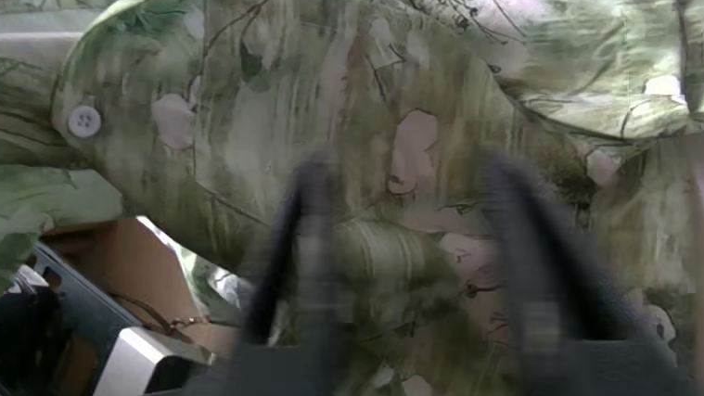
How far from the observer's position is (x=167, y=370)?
525mm

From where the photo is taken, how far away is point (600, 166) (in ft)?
0.922

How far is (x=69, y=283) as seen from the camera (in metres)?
0.626

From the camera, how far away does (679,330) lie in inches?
10.92

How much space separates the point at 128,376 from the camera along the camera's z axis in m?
0.541

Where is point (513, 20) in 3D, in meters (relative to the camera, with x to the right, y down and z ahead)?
(0.087, -0.096, 0.316)

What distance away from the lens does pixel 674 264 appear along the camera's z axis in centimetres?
27.6

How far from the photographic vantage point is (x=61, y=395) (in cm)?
61.3

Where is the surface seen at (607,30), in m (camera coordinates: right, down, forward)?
(0.130, -0.086, 0.299)

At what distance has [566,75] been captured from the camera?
307 mm

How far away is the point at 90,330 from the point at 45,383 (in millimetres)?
81

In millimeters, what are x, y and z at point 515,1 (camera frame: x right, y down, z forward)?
(88, -106, 316)

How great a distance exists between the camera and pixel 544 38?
31.1cm
